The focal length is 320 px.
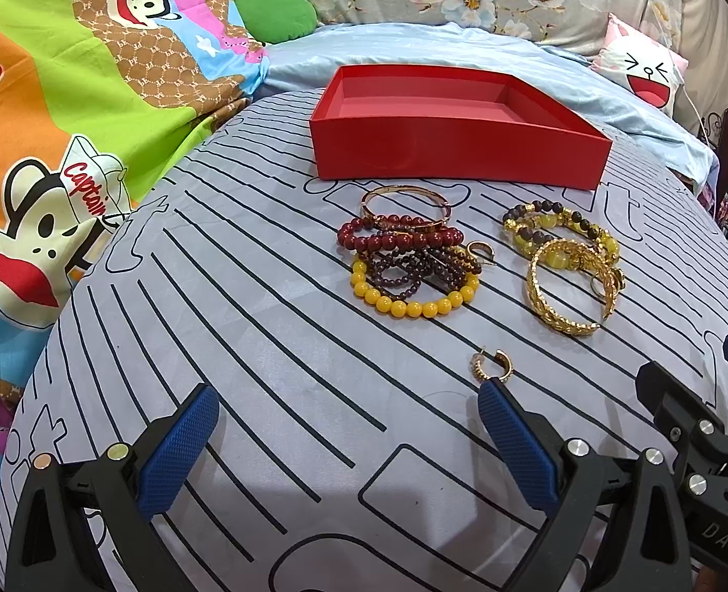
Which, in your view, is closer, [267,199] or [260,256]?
[260,256]

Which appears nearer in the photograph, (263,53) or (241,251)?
(241,251)

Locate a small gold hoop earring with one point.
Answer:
[493, 365]

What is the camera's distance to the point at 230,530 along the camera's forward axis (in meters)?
0.09

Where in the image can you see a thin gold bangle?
(405, 202)

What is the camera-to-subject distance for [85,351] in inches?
5.26

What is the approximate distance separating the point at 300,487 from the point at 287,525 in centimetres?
1.6

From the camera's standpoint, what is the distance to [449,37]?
76.1 cm

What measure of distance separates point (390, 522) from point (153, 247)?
22.0cm

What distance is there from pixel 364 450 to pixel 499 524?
2.40 inches

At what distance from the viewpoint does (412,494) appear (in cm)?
9.8

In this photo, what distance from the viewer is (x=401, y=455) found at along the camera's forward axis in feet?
0.35

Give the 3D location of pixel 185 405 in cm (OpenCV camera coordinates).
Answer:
(-6.0, 3.8, 9.1)

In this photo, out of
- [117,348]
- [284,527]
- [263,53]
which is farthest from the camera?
[263,53]

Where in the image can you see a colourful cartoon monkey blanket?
[35,161]

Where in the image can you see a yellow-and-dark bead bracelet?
[552, 223]

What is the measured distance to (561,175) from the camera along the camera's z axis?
0.20 meters

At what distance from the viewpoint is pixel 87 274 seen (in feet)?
0.58

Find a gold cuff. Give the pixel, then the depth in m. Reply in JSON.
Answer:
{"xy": [570, 290], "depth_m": 0.153}

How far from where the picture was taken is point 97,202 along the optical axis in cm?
23.7

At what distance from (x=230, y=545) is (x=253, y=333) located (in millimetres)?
97

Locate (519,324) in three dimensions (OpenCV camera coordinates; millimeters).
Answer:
(76, 14, 142)

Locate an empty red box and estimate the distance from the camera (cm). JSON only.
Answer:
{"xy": [454, 153], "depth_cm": 20.0}
